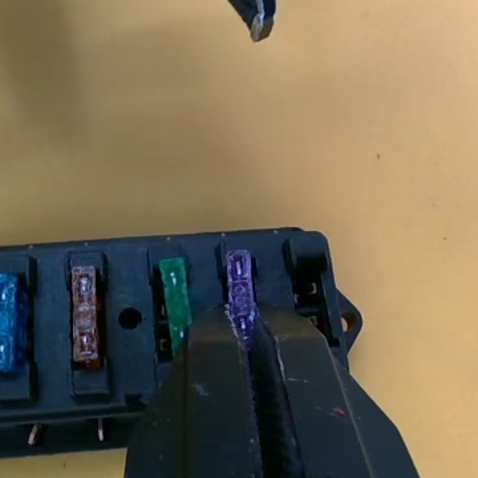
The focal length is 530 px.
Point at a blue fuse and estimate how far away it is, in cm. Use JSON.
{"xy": [7, 337], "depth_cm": 11.0}
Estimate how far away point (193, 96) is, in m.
0.155
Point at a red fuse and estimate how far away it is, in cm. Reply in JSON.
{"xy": [84, 275], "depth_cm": 11.7}
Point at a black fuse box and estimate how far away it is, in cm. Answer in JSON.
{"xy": [57, 405], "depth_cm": 11.1}
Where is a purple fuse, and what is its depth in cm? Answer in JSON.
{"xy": [240, 282], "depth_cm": 10.8}
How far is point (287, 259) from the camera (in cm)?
12.0
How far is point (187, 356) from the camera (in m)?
0.076
